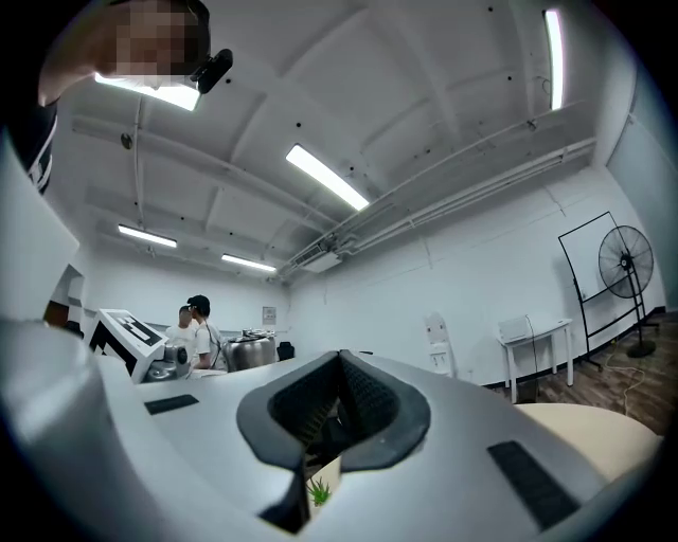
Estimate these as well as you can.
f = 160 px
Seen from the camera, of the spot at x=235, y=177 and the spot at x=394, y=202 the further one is the spot at x=394, y=202.
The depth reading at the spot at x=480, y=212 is 201 cm.
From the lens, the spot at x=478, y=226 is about 202 cm away.
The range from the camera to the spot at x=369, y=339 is 290 cm.
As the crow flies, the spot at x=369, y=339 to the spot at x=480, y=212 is 295 cm.
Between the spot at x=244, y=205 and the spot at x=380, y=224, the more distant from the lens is the spot at x=380, y=224.
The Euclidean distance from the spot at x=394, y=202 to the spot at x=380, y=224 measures 52 cm.
